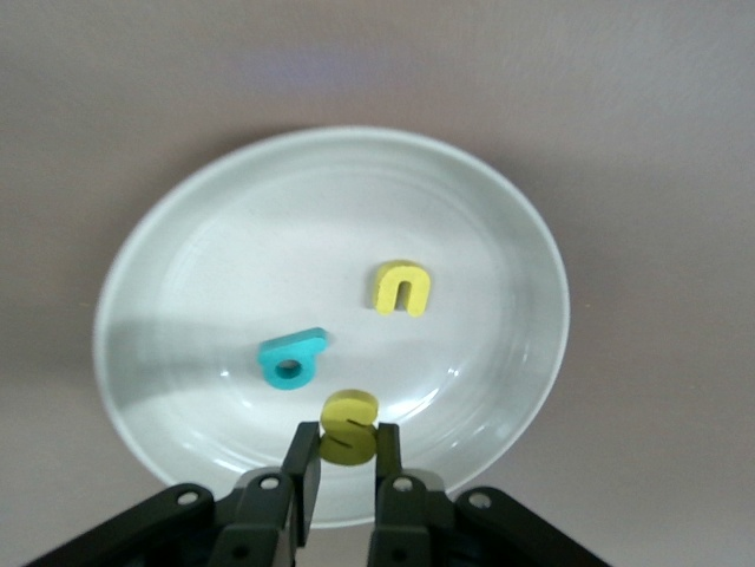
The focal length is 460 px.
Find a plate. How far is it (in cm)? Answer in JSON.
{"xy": [268, 245], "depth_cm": 18.8}
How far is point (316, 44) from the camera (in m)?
0.164
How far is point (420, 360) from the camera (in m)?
0.227
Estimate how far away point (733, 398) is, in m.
0.292
